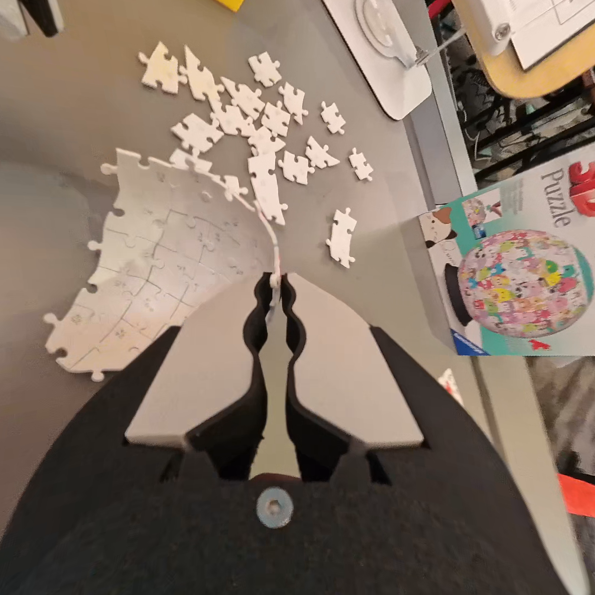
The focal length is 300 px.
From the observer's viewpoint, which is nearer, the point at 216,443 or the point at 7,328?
the point at 216,443

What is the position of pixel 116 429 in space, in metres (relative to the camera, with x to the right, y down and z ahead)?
(-0.039, 0.029, 0.062)

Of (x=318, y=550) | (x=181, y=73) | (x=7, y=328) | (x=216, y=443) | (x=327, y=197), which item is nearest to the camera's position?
(x=318, y=550)

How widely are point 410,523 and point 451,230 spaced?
0.389 metres

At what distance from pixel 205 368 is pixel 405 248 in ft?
1.131

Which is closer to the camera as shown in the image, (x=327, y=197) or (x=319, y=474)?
(x=319, y=474)

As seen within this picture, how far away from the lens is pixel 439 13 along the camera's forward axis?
6.467 ft

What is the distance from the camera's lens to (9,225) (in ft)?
0.499

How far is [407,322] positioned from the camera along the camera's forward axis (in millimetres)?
354

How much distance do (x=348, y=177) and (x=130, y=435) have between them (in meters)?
0.329

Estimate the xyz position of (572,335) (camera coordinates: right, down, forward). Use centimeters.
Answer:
(27.3, 3.9, 31.7)

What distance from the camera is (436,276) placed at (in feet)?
1.329

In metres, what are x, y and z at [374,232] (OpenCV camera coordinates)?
(0.086, -0.072, 0.344)

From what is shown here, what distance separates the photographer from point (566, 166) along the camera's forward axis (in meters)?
0.291

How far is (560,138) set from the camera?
1.522 meters

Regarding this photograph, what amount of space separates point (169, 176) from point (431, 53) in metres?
0.422

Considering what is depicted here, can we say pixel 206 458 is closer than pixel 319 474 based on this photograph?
Yes

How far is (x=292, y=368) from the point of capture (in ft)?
0.263

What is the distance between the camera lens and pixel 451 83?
2237 mm

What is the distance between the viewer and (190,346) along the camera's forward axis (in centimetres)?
8.4

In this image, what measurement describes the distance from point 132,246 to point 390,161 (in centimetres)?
33.5

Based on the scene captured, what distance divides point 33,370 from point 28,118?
14.5cm

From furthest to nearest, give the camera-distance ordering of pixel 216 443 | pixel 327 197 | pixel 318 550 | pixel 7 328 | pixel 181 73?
pixel 327 197 > pixel 181 73 > pixel 7 328 > pixel 216 443 > pixel 318 550
